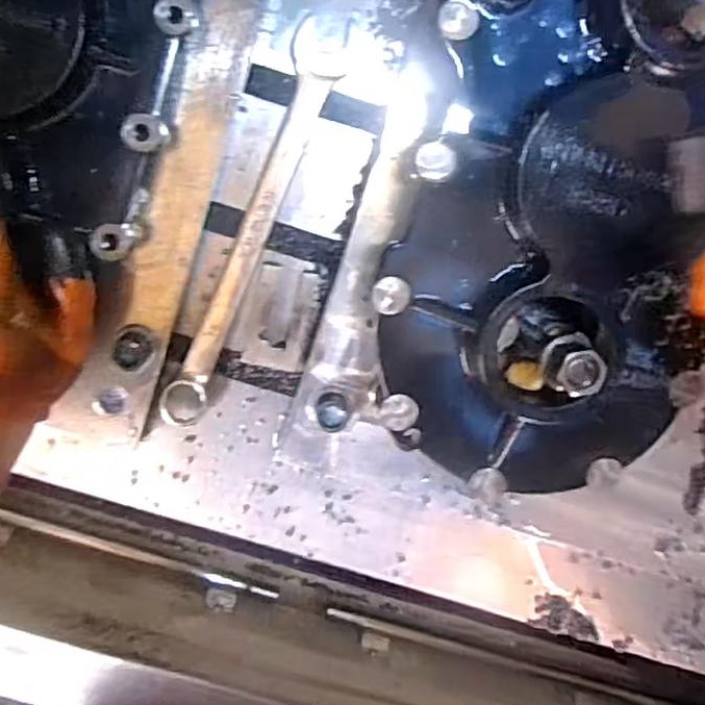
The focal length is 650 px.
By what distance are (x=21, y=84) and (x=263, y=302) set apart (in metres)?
0.210

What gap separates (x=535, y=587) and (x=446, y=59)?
40.1 cm

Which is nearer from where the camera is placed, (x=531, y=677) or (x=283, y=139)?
(x=283, y=139)

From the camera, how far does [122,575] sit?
0.744 meters

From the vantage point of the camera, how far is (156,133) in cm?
37.7

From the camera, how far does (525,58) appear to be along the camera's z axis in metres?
0.375

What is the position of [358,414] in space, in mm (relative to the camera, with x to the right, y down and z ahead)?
(2, 39, 469)

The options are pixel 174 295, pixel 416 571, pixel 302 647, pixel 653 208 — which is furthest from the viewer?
pixel 302 647

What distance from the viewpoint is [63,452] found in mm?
494

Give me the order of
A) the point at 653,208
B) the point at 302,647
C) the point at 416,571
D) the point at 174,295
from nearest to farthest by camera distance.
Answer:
the point at 653,208 → the point at 174,295 → the point at 416,571 → the point at 302,647

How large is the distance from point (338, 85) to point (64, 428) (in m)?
0.318

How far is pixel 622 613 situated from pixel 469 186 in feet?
1.198

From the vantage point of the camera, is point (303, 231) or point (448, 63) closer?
point (448, 63)

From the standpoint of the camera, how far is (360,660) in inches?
29.81

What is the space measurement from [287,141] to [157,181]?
0.094 meters

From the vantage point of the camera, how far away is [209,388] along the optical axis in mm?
479

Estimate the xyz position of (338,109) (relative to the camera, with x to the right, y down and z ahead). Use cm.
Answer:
(-1.1, -17.0, 43.2)

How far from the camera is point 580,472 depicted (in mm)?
447

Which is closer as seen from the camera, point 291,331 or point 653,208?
point 653,208

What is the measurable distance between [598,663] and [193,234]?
0.662 m

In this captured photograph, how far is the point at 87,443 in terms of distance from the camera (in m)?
0.490

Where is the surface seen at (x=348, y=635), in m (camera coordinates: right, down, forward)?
(-0.010, 0.300, 0.776)

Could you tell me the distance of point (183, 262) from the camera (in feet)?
1.418
